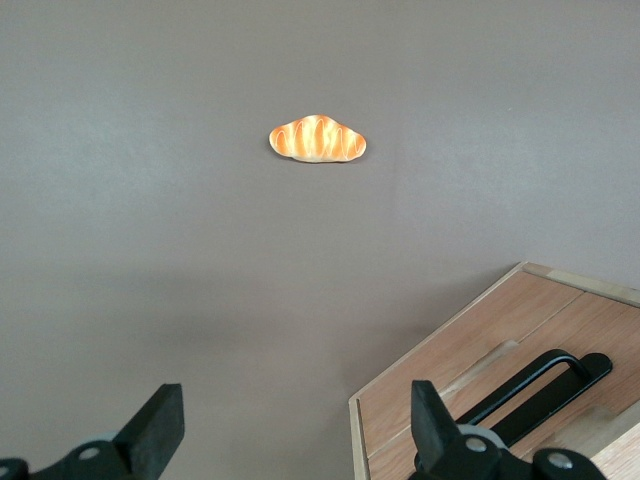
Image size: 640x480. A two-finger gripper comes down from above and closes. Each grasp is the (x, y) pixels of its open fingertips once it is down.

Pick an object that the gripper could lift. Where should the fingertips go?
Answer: [[317, 111], [319, 170]]

